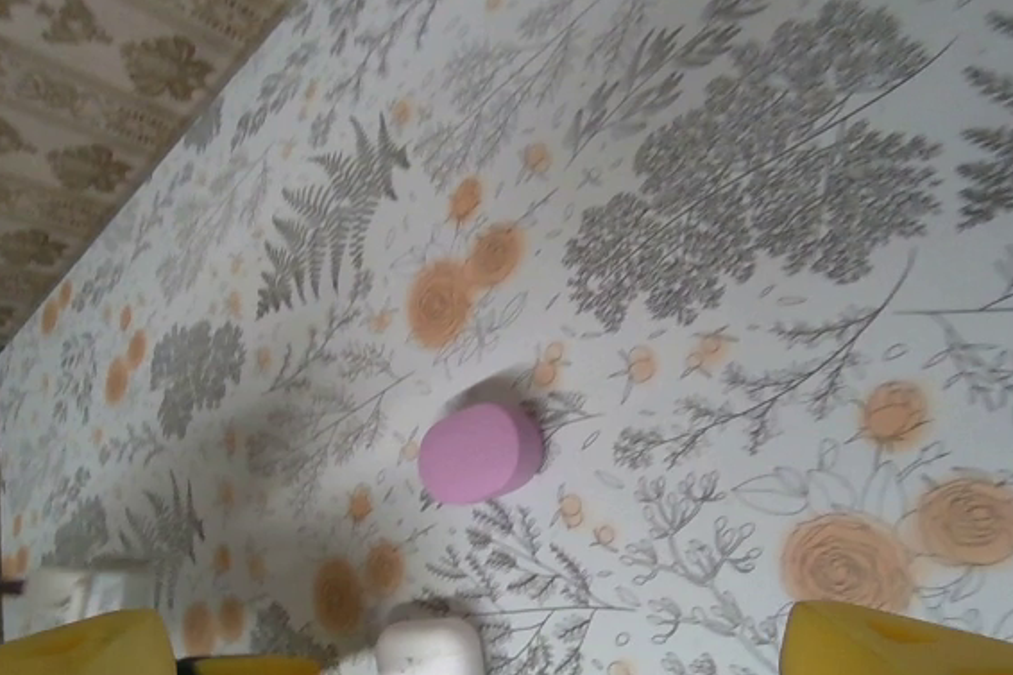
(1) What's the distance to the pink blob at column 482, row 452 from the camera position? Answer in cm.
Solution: About 30.7 centimeters from the camera.
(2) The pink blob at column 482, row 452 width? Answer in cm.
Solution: Best guess: 4.1 centimeters.
